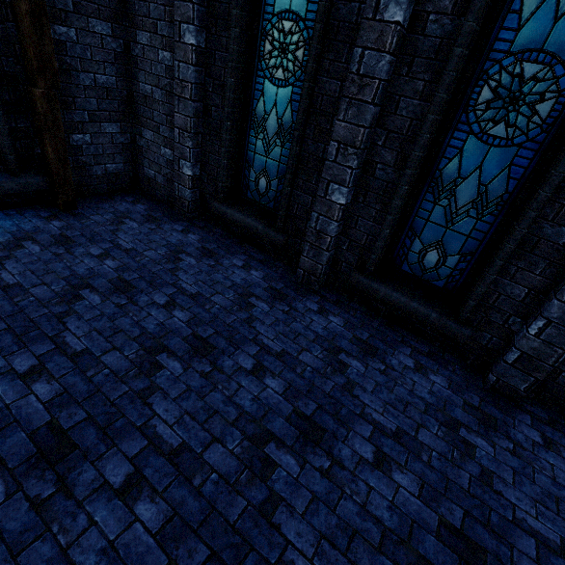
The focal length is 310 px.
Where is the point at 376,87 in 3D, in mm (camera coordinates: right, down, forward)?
(1046, -2171, 3367)

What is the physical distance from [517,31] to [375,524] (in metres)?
4.68

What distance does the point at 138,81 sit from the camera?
559 centimetres

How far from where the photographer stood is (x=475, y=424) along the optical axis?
3407mm

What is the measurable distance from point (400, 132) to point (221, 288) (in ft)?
10.2

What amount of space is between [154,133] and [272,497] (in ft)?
20.0

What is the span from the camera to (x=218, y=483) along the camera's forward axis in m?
2.50

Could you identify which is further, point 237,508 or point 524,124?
point 524,124

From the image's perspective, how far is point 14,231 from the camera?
186 inches

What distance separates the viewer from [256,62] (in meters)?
4.61

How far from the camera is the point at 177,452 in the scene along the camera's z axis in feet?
8.63

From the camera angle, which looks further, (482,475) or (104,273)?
(104,273)

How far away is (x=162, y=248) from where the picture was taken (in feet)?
16.8

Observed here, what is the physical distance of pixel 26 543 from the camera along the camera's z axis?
2038 millimetres

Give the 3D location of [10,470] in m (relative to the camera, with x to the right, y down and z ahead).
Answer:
(-1.98, 1.37, 2.34)

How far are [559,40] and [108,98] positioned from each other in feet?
21.1

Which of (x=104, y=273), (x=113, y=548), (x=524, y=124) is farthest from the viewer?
(x=104, y=273)

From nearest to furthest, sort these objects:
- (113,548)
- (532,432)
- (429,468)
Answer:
(113,548)
(429,468)
(532,432)

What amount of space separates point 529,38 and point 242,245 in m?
4.55

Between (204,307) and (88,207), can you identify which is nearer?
(204,307)

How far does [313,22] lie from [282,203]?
7.72 feet

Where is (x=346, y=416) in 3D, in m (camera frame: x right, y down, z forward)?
(0.67, 1.38, 3.20)

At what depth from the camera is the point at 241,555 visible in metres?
2.16
